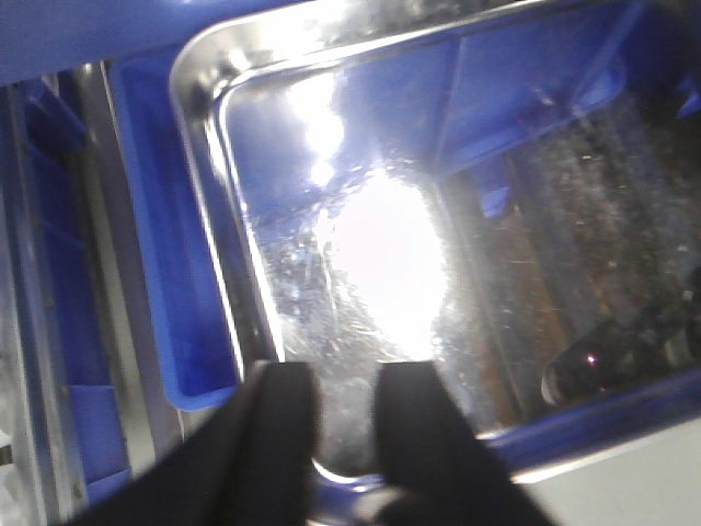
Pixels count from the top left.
The spot at [385, 198] from the silver tray at [195, 122], distance?
The real-world distance between the spot at [385, 198] and the silver tray at [195, 122] is approximately 0.096m.
The silver tray at [195, 122] — depth?
The silver tray at [195, 122] lies at roughly 0.239m from the camera.
Looking at this photo, what's the depth of the spot at [632, 27]?
The spot at [632, 27] appears at a camera distance of 0.256m.
Distance, the spot at [648, 60] to the spot at [349, 442]?
The actual distance between the spot at [648, 60] and the spot at [349, 442] is close to 0.223m.
How far into the scene is the spot at [385, 198], counting from the camera?
The distance between the lens and the spot at [385, 198] is 0.267m.
Taking depth into account, what's the distance between the spot at [632, 27] and the spot at [623, 426]?
In the real scene, the spot at [632, 27] and the spot at [623, 426] are separated by 0.180m, point to point.
